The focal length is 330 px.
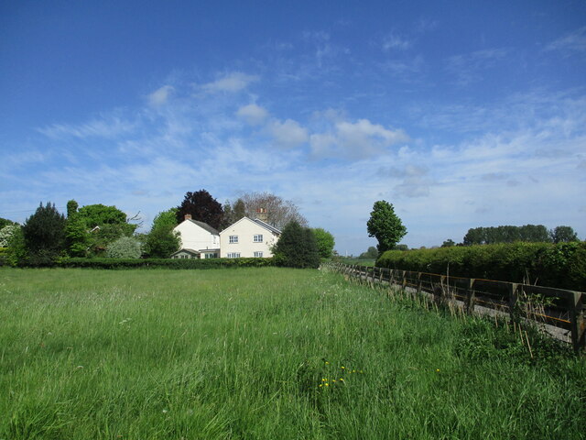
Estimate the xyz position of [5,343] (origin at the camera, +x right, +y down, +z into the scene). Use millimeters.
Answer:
(-4527, 1936, 5199)

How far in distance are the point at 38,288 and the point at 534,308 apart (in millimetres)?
19240

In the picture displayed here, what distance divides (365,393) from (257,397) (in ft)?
3.63

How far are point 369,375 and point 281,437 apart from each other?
148 cm

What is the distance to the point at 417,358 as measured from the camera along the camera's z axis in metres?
4.52

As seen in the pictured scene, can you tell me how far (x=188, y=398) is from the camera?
3.21 m

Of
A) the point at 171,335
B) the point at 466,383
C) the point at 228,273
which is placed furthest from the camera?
the point at 228,273

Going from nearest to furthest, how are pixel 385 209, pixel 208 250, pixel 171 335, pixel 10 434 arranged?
1. pixel 10 434
2. pixel 171 335
3. pixel 385 209
4. pixel 208 250

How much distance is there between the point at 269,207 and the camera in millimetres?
65812

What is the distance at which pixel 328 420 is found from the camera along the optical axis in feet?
9.88

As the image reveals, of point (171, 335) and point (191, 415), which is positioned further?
point (171, 335)

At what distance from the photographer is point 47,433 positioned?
2680mm

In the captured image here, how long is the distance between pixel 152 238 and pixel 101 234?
8.47m

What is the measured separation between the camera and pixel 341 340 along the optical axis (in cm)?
519

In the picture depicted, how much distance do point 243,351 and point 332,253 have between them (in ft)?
230

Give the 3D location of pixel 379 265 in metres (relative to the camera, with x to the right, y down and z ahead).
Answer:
(8.81, 4.62, 33.69)

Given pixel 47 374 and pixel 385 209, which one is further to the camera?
pixel 385 209

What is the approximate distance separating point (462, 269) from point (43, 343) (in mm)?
14162

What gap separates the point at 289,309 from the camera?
7.90 meters

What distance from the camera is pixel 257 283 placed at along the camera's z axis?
16.4m

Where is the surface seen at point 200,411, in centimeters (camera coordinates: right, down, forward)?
(-82, 170, 294)

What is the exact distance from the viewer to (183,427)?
109 inches

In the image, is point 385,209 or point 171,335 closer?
point 171,335
